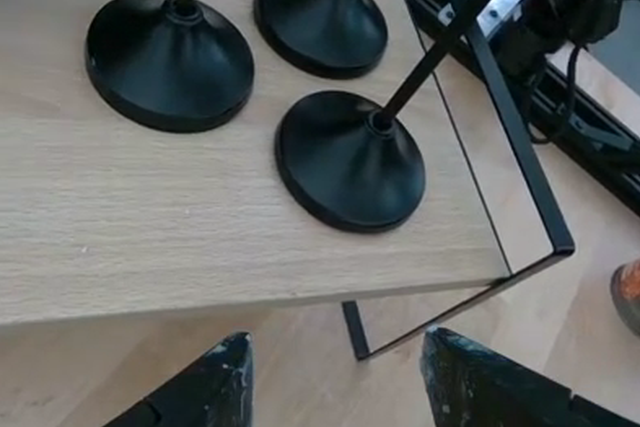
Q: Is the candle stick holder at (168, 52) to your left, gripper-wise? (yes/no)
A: yes
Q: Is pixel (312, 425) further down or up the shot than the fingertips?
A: down
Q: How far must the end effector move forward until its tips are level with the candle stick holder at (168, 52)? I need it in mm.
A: about 123 mm
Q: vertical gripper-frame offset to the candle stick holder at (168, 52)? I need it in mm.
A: up 60 mm
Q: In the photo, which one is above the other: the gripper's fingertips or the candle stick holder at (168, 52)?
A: the candle stick holder at (168, 52)
